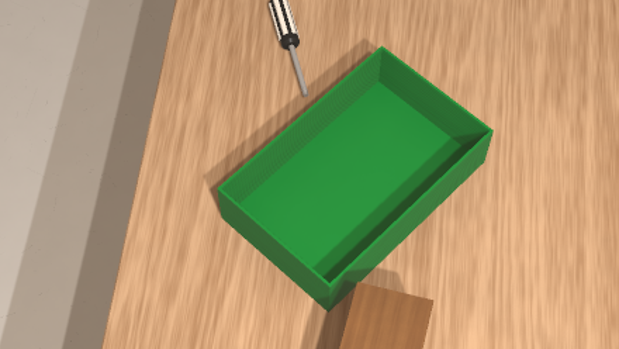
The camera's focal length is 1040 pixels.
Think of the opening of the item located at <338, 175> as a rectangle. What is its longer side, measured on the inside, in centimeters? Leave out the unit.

21.8

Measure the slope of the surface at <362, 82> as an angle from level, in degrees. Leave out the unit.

90

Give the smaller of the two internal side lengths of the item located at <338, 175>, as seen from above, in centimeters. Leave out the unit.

13.6

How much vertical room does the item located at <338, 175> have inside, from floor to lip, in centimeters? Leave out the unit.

5.5

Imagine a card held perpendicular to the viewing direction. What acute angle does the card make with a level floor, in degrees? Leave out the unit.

30

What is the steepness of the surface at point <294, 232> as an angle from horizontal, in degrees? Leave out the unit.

0

